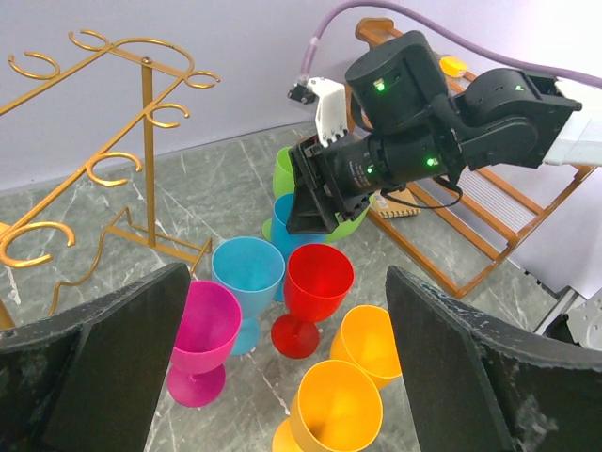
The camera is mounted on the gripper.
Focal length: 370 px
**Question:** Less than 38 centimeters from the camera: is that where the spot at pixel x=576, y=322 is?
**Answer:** No

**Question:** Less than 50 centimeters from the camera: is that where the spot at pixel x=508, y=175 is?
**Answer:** No

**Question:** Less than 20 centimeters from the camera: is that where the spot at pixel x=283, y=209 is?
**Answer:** No

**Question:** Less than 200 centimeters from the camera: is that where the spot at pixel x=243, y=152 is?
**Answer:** Yes

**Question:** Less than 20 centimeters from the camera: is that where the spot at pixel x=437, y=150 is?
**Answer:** No

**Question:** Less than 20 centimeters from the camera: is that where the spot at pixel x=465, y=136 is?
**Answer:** No

